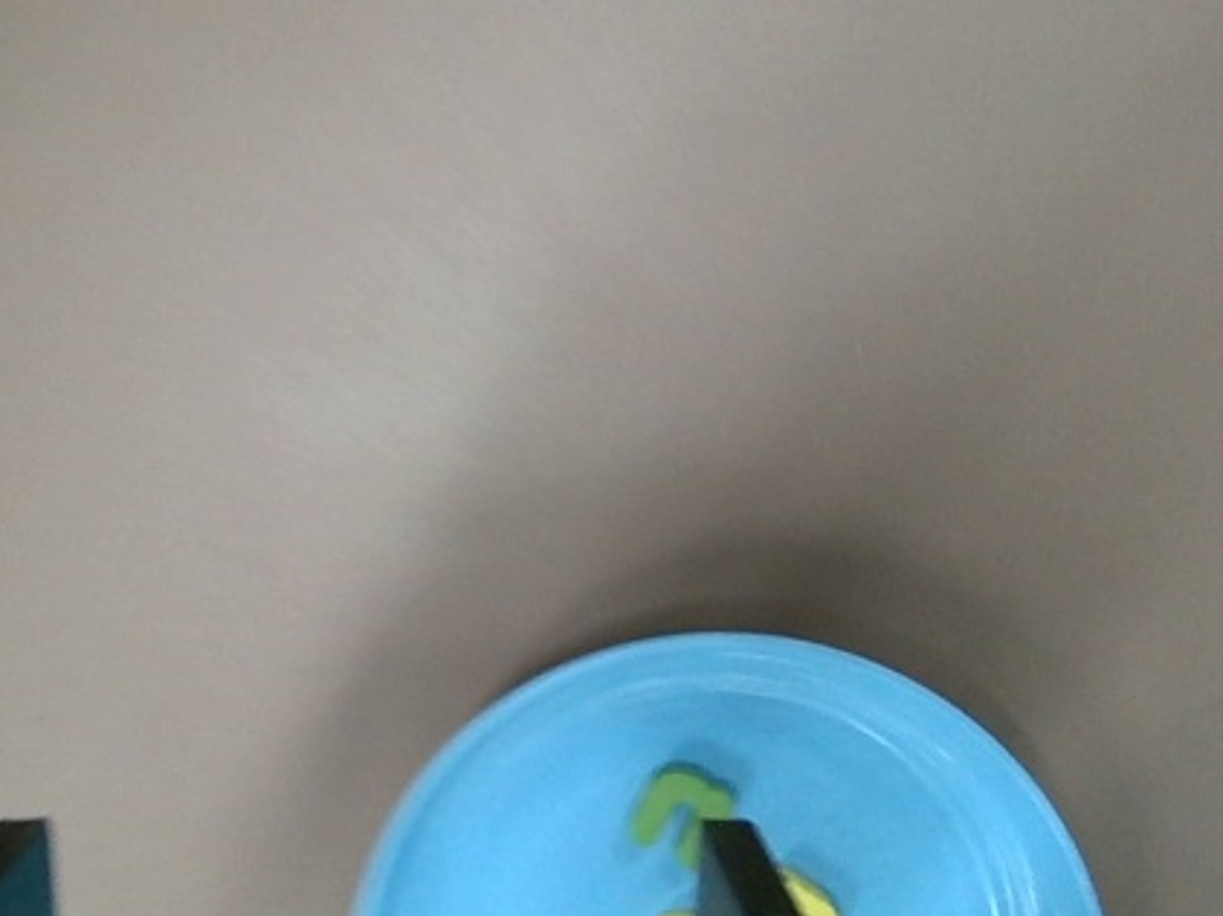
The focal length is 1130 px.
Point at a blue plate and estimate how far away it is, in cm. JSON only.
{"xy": [528, 865], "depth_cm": 31.8}
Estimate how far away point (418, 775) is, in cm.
32.4
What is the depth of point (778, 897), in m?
0.128
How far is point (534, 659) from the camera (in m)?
0.320
